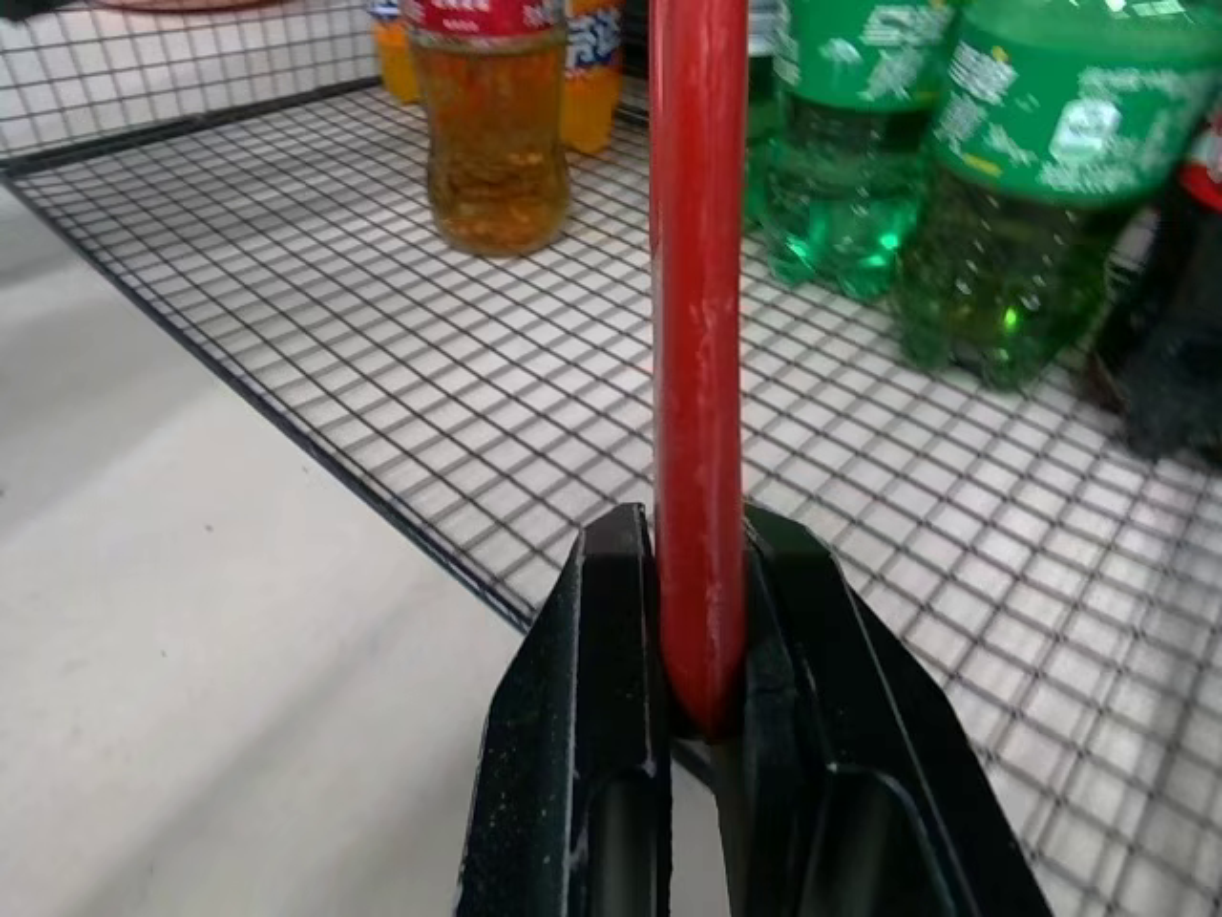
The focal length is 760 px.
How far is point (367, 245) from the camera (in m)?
0.290
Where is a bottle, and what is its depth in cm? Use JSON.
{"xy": [485, 56], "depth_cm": 23.8}
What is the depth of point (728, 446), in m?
0.063
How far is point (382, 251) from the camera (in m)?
0.287
